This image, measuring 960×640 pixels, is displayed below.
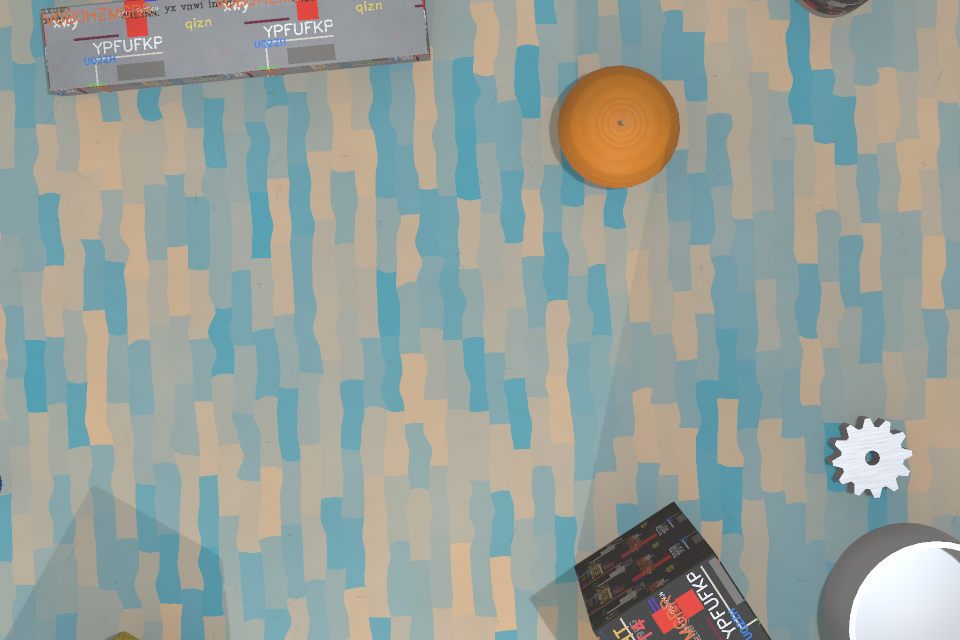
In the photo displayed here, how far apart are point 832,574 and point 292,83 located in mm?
381

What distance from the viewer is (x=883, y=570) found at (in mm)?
1133

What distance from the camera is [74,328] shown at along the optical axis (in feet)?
3.73

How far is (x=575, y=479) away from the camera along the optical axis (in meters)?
1.14

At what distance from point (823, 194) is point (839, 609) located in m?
0.21

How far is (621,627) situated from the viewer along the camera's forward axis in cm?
93.3

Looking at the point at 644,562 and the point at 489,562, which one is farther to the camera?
the point at 489,562

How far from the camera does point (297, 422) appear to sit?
1.14 metres

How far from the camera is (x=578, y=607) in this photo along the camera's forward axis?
3.735 ft

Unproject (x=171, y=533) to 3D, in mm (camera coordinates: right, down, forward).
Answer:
(-162, 112, 1138)

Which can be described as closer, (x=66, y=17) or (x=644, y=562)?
(x=644, y=562)

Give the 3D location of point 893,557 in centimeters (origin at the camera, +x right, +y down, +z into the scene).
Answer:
(20.2, 11.6, 105.9)

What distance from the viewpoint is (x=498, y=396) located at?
1.14 m

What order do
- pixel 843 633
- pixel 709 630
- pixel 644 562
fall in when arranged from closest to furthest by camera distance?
pixel 709 630 → pixel 644 562 → pixel 843 633

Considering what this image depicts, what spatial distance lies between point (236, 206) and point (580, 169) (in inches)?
7.20

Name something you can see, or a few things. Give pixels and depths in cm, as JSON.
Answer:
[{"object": "gear", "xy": [881, 459], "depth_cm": 111.6}]

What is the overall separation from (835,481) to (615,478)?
0.12 meters

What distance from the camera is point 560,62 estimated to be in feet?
3.71
